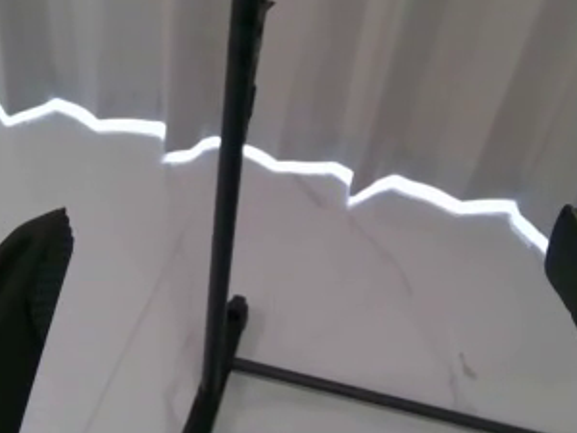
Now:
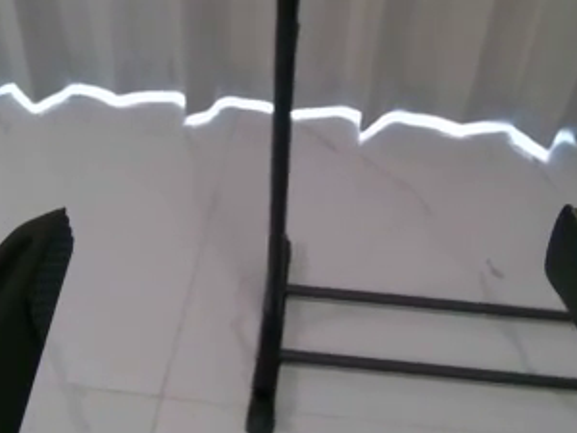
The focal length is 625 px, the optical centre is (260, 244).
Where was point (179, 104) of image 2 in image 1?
[160, 138]
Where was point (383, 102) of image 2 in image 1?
[380, 165]
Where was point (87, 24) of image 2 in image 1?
[77, 38]
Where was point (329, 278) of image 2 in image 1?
[283, 356]
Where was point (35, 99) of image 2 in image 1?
[10, 111]
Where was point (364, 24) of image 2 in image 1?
[367, 78]
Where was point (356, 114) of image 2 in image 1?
[348, 173]
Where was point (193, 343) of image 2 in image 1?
[115, 413]
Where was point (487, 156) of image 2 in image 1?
[485, 239]
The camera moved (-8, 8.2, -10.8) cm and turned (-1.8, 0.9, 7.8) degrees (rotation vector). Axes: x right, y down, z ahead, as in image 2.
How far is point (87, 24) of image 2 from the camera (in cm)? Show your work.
Same point in image 1: (77, 38)
Lens distortion: small
Corrected for the turn = (77, 38) rotated by (1.8, -0.9, -7.8) degrees = (36, 43)
Parallax in x = 36 - 87 = -51 px
Pixels from centre = 36 - 260 = -224 px
Depth = (focal length × move right - pixels from centre × move ahead) / parallax = (625 × (-8) - (-224) × (-10.8)) / (-51) = (-5000 - 2419.2) / (-51) = -7419.2 / (-51) = 145.5 cm
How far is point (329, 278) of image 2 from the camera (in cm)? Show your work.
Same point in image 1: (283, 356)
Lens distortion: small
Corrected for the turn = (283, 356) rotated by (1.8, -0.9, -7.8) degrees = (287, 332)
Parallax in y = 332 - 278 = 54 px
Pixels from centre = 332 - 244 = 88 px
Depth = (focal length × move down - pixels from centre × move ahead) / parallax = (625 × 8.2 - 88 × (-10.8)) / 54 = (5125 - (-950.4)) / 54 = 6075.4 / 54 = 112.5 cm
